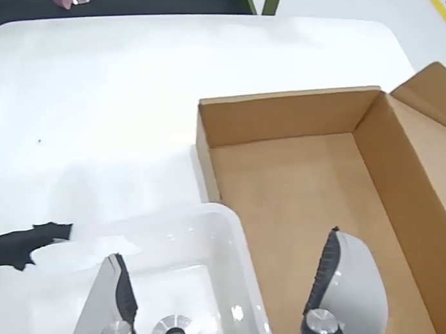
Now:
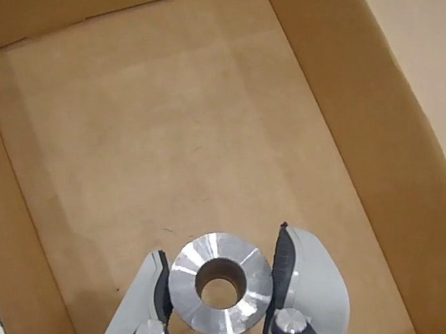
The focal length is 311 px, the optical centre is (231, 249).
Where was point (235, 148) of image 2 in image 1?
[333, 219]
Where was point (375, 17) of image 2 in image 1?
[421, 162]
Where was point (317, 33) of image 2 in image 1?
[386, 164]
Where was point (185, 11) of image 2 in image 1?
[310, 143]
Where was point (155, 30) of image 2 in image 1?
[294, 150]
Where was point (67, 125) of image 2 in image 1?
[243, 192]
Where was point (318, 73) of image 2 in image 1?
[384, 185]
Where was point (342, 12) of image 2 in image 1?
[402, 157]
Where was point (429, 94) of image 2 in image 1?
out of view
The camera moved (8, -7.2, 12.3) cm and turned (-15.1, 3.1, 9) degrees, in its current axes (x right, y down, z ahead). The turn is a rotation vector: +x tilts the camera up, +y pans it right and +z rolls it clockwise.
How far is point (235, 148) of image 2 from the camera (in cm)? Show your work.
In image 1: (333, 219)
Lens distortion: small
Without the rotation = (333, 219) rotated by (15.1, -3.1, -9) degrees = (308, 118)
Parallax in x = 308 - 235 = 73 px
Pixels from centre = 308 - 231 = 77 px
Depth = (focal length × move right - pixels from centre × move ahead) / parallax = (311 × 8 - 77 × 12.3) / 73 = (2488 - 947.1) / 73 = 1540.9 / 73 = 21.1 cm
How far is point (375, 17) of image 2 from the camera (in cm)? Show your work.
In image 1: (421, 162)
Lens distortion: too large to triangulate
Estimated depth ≈ 15.3 cm
